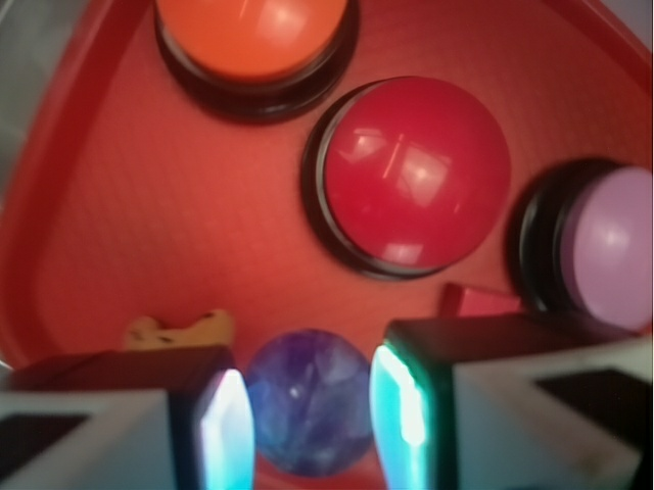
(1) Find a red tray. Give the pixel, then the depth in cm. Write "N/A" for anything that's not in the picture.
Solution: (154, 224), 15.3 centimetres
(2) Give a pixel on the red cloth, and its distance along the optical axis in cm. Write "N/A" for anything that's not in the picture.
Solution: N/A
